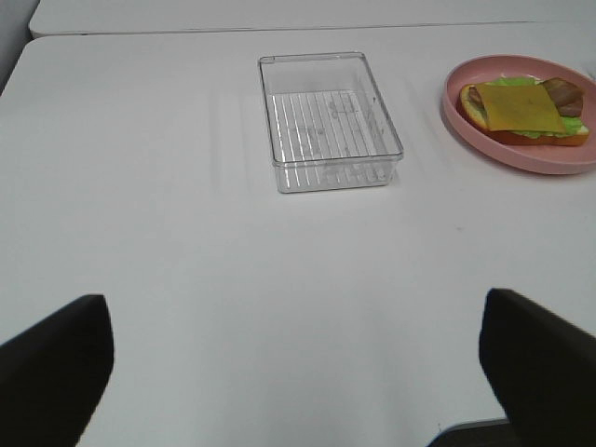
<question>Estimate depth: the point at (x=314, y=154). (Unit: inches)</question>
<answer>20.6</answer>
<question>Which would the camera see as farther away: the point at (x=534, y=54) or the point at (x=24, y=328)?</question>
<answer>point at (x=534, y=54)</answer>
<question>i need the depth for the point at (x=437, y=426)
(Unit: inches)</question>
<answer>13.2</answer>
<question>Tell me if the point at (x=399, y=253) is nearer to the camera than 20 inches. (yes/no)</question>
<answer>yes</answer>
